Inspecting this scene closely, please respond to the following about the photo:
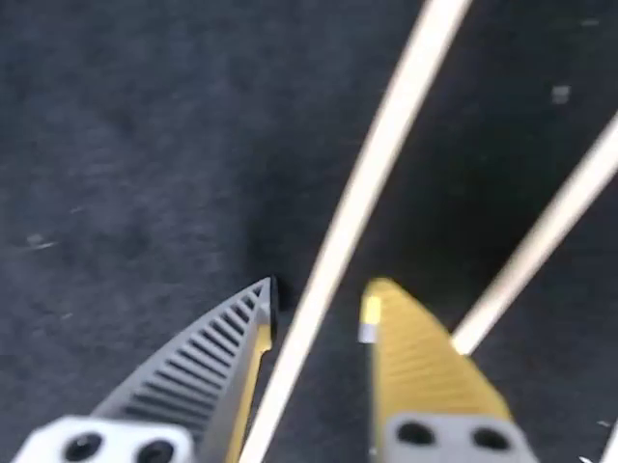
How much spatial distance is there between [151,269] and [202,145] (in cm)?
4.5

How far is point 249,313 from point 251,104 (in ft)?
0.179

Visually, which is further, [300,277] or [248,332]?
[300,277]

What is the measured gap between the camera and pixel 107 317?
147 mm

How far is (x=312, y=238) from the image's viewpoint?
13.3cm

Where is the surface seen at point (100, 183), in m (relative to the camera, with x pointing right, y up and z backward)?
(-0.056, 0.012, -0.126)

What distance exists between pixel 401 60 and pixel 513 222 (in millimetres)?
57

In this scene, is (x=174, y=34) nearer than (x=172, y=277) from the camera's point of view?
Yes

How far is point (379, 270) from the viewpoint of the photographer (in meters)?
0.136

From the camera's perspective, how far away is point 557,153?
119 mm

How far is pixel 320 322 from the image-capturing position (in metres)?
0.146

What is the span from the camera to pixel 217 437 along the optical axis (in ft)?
0.276

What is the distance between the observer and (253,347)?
0.109 m

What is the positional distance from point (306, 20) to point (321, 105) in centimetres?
2.0

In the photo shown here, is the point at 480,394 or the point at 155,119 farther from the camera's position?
the point at 155,119

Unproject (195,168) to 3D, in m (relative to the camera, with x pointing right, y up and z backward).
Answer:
(-0.029, 0.016, -0.124)

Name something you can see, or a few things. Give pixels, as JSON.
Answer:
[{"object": "chopstick", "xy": [387, 145]}]

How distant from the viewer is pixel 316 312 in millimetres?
144
